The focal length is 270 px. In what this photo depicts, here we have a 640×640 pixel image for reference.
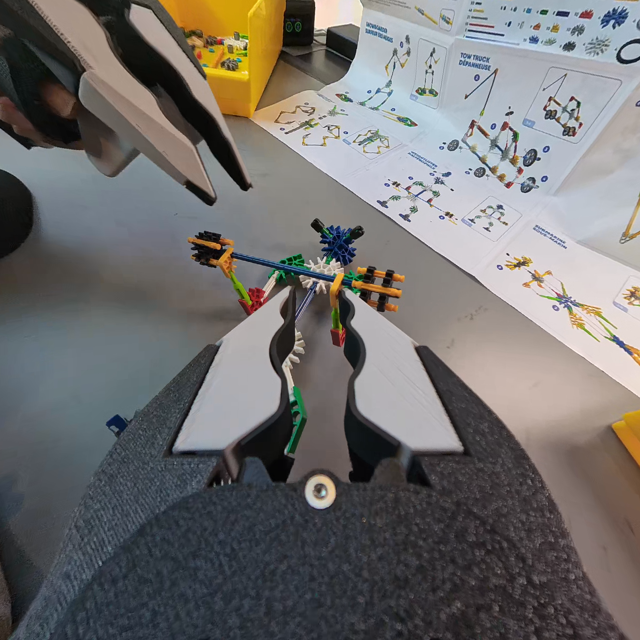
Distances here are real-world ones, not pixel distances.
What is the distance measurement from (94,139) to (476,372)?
11.51 inches

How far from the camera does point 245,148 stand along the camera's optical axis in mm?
340

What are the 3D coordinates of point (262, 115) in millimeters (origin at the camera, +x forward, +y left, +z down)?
(382, 82, -290)

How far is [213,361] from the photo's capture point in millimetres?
88

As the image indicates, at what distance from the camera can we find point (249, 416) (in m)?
0.07

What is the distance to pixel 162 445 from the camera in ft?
0.21

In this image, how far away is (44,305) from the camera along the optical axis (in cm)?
21.0

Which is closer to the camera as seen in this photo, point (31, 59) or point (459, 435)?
point (459, 435)

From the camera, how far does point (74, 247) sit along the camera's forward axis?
9.45 inches

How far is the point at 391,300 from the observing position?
0.24 meters

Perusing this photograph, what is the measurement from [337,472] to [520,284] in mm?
251

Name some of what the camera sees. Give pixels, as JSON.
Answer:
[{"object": "red connector", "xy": [337, 336]}]

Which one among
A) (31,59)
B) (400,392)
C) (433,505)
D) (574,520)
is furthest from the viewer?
(574,520)

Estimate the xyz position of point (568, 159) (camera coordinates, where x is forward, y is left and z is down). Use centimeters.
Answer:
(29.6, -27.4, -17.7)

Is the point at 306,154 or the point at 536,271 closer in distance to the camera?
the point at 536,271

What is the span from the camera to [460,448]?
0.06 m

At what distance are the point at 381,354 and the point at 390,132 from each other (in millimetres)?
419

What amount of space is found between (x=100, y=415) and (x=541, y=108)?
502 mm
